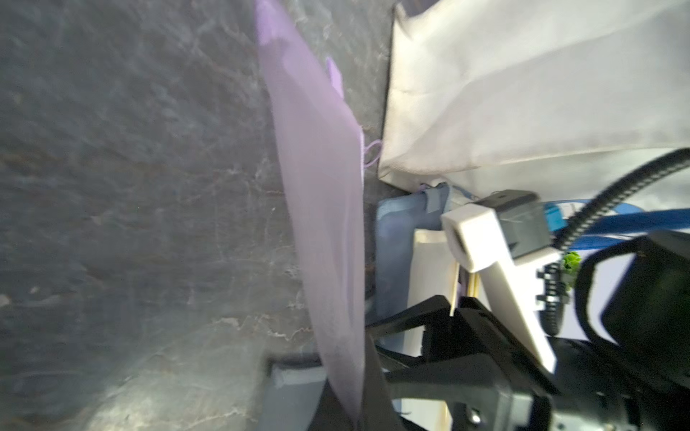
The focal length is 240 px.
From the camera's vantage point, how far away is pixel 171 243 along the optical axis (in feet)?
0.332

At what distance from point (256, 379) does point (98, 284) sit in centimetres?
8.6

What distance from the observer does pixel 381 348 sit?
175 millimetres

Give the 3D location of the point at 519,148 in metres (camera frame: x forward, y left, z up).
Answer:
(0.158, -0.113, 0.039)

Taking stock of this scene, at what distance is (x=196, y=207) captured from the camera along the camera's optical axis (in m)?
0.108

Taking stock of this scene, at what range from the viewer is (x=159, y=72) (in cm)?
9.7

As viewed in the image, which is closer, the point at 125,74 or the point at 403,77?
the point at 125,74

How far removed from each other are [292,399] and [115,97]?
168 millimetres

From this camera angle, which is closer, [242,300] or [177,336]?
[177,336]

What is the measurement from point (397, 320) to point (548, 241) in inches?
3.85

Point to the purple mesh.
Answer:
(329, 223)

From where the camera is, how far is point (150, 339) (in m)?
0.096

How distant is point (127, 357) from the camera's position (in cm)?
9.1

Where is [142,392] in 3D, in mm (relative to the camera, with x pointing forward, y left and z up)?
(95, 81, -67)

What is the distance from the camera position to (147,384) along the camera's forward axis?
0.315 ft

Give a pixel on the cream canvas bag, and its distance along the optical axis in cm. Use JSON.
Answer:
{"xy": [523, 74], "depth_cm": 17.1}

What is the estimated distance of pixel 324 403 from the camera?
63mm

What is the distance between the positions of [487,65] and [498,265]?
15.1cm

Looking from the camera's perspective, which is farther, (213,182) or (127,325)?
(213,182)
